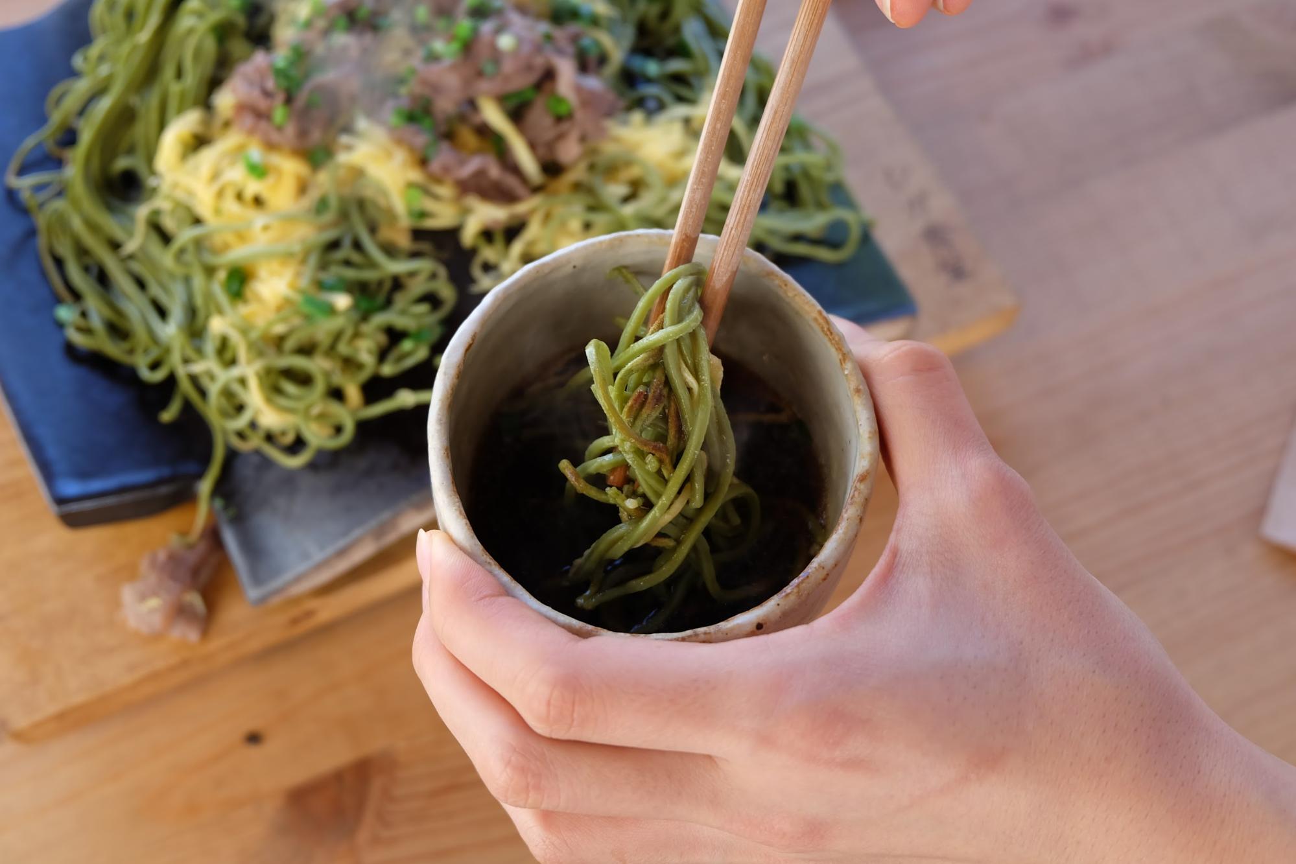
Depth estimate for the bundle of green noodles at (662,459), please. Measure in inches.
Estimated at 9.3 inches.
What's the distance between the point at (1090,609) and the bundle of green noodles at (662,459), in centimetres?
That's roughly 7.4 centimetres.
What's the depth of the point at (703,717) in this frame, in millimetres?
Its depth is about 204 millimetres.
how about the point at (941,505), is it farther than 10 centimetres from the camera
Yep
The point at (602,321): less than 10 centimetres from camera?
Nope
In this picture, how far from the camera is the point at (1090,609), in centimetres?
Its depth is about 22.4 centimetres.
